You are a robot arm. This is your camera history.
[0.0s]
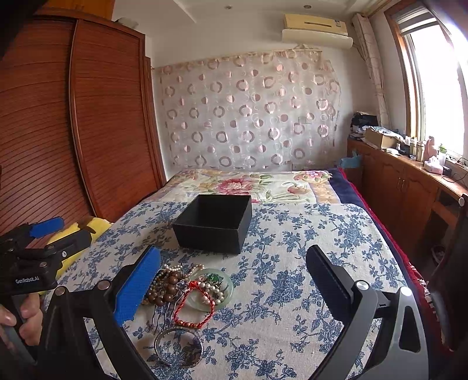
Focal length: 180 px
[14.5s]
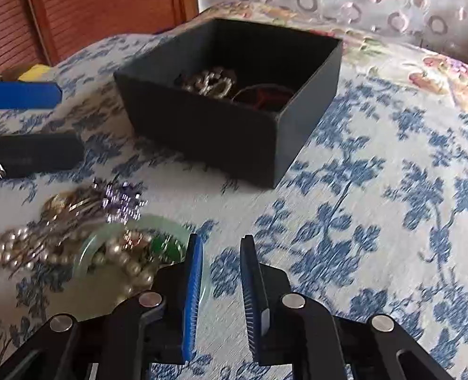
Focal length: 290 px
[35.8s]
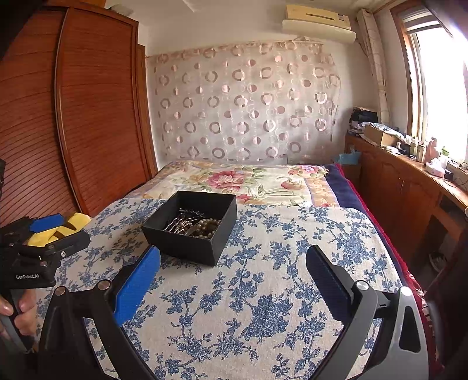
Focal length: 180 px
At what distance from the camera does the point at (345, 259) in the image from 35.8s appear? 0.24 m.
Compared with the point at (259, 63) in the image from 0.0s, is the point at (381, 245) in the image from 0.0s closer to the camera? Yes.
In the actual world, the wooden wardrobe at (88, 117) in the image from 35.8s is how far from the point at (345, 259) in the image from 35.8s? 1.25 m.
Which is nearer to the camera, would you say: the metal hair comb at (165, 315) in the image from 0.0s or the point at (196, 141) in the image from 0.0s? The metal hair comb at (165, 315) in the image from 0.0s.
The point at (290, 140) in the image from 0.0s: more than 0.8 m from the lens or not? Yes.
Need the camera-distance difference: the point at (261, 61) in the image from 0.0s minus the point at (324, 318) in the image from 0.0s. 1.49 m.
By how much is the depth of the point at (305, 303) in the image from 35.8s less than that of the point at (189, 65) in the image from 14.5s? 0.06 m.
